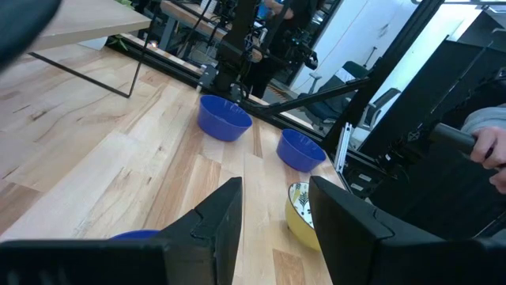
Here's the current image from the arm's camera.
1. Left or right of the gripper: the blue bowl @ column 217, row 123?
Left
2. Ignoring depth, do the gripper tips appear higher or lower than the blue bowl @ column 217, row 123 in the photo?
Lower
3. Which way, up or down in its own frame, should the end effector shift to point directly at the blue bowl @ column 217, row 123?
Down
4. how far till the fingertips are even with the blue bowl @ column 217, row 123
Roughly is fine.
~0.38 metres
